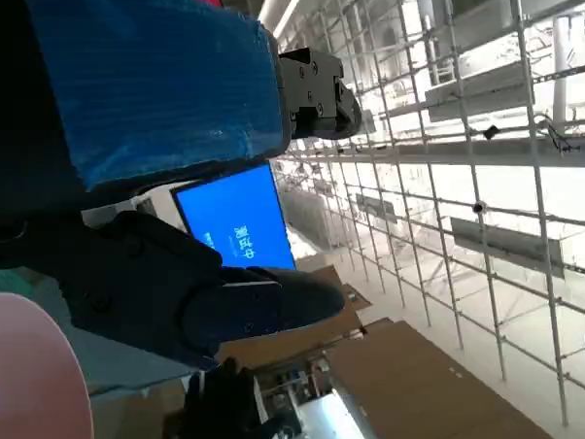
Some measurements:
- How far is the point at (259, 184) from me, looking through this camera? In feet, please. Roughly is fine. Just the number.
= 4
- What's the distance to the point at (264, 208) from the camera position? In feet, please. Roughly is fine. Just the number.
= 4
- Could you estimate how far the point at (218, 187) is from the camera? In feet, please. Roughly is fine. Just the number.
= 4
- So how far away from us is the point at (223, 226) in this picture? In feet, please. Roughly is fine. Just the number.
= 4
